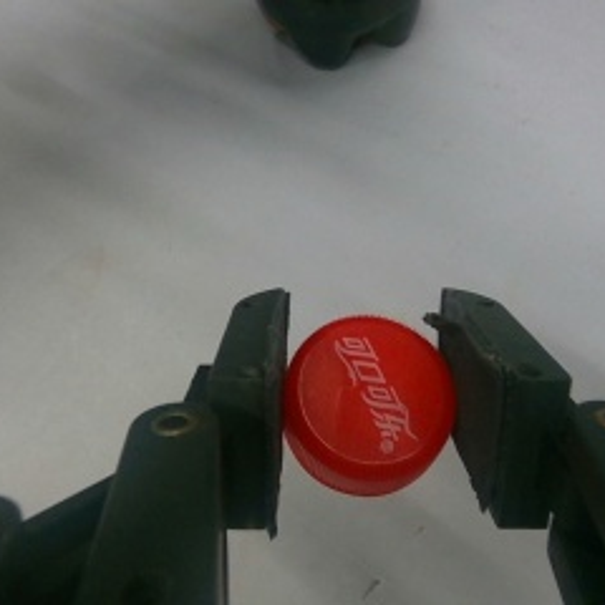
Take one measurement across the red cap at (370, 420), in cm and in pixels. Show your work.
Physical size ≈ 2.8 cm
Endpoints: (370, 316), (370, 495)
Size in the image = 495 − 316 = 179 px
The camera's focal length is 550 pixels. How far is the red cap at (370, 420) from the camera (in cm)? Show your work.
Depth = focal length × physical size ÷ size in the image = 550 × 2.8 ÷ 179 = 8.6 cm
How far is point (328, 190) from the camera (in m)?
0.18
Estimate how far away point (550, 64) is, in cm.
18.0
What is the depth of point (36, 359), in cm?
17.7
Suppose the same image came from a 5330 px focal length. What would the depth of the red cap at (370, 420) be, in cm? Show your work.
Depth = focal length × physical size ÷ size in the image = 5330 × 2.8 ÷ 179 = 83.4 cm
